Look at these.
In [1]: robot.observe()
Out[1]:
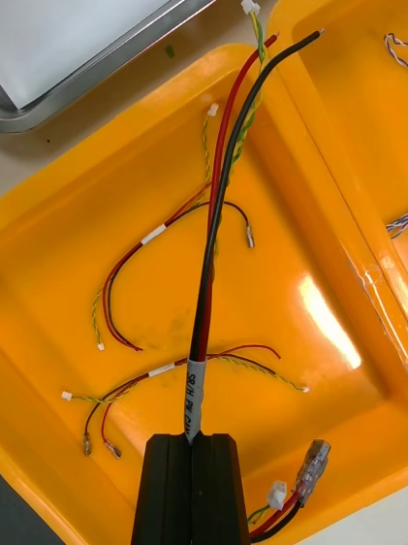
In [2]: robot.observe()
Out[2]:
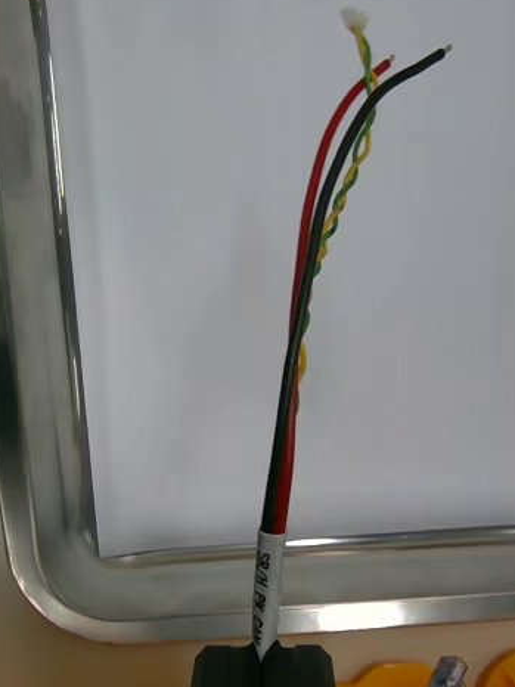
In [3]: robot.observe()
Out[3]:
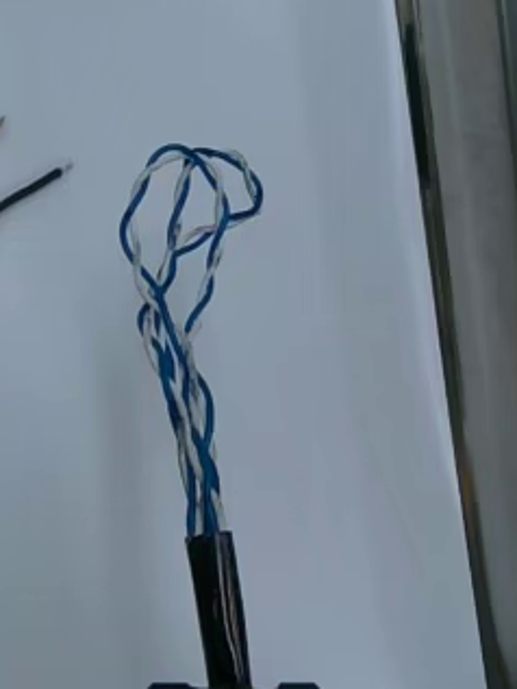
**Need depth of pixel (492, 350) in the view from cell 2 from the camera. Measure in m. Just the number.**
0.222

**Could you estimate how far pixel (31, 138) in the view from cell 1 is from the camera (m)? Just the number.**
0.279

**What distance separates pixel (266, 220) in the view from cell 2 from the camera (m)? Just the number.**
0.211

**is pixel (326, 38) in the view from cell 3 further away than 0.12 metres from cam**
yes

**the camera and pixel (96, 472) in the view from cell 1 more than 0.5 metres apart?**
no

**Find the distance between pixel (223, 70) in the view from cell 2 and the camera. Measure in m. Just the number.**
0.203

